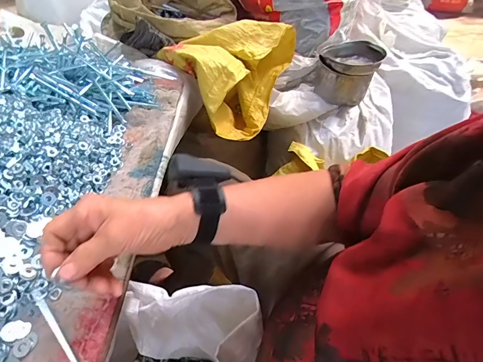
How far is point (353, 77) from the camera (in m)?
0.788
